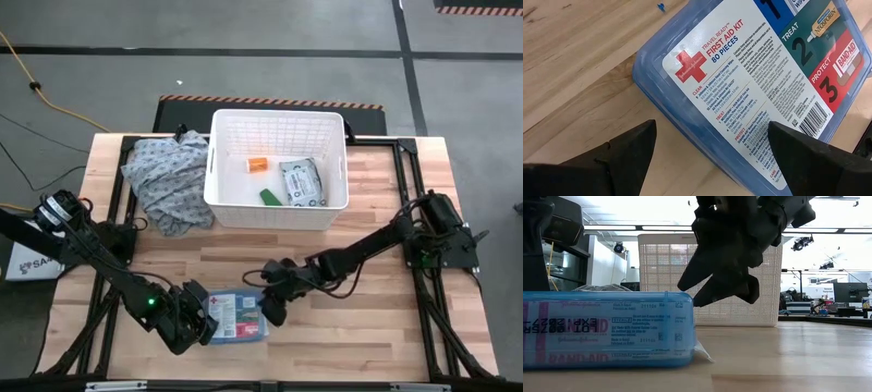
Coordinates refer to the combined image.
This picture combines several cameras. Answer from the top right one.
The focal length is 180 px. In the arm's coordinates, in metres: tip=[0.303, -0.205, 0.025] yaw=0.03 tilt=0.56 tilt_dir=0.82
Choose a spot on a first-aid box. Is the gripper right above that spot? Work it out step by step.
First-aid box: at (752, 93)
Spot straight below the gripper: (715, 130)
Gap right in the image ≈ 0.017 m
Gap up in the image ≈ 0.022 m
Image right, in the arm's axes = (cos(yaw), sin(yaw)) = (cos(0.03), sin(0.03)) = (1.000, 0.030)
Image up, in the arm's axes = (-sin(yaw), cos(yaw)) = (-0.030, 1.000)
Move = gap right * image right + gap up * image up = 0.017 * (1.000, 0.030) + 0.022 * (-0.030, 1.000) = (0.016, 0.023) m
New position = tip + move = (0.303, -0.205) + (0.016, 0.023) = (0.319, -0.182) m
Length of the move = sqrt(0.016^2 + 0.023^2) = 0.028 m
Lined up (within 0.02 m)? 0.028 >= 0.02, so no
